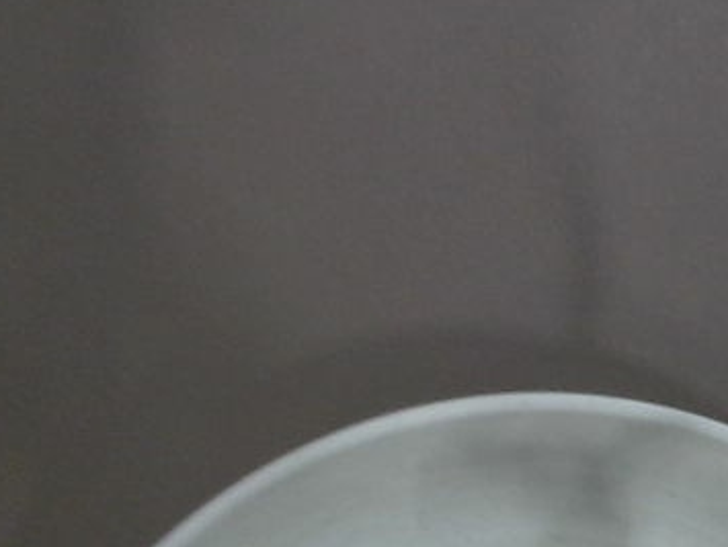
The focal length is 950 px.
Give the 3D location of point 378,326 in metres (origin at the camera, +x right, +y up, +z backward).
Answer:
(0.003, -0.011, -0.192)

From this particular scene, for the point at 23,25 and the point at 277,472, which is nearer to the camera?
the point at 277,472

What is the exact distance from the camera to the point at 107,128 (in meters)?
0.20

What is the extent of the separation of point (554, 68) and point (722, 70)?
35 millimetres

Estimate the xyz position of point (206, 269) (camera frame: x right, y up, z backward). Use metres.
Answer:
(-0.031, 0.001, -0.194)

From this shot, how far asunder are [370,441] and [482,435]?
21 millimetres

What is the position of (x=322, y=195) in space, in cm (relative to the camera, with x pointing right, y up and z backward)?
(-0.8, 1.6, -19.5)

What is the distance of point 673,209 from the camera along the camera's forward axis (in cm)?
19.2

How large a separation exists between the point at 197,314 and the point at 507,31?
0.09 meters

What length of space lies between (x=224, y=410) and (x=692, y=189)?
0.10m

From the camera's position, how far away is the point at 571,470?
0.18 m

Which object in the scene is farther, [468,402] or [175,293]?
[175,293]

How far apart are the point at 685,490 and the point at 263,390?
85mm

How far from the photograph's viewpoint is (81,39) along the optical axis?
200 mm

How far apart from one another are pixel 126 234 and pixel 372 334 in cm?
5.2

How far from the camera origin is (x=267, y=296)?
7.62 inches

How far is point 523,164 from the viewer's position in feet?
0.64

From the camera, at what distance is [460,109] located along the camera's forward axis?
19.6 cm

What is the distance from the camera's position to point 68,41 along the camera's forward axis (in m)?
0.20

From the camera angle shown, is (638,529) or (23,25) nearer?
(638,529)

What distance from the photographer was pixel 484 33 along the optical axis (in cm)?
19.7
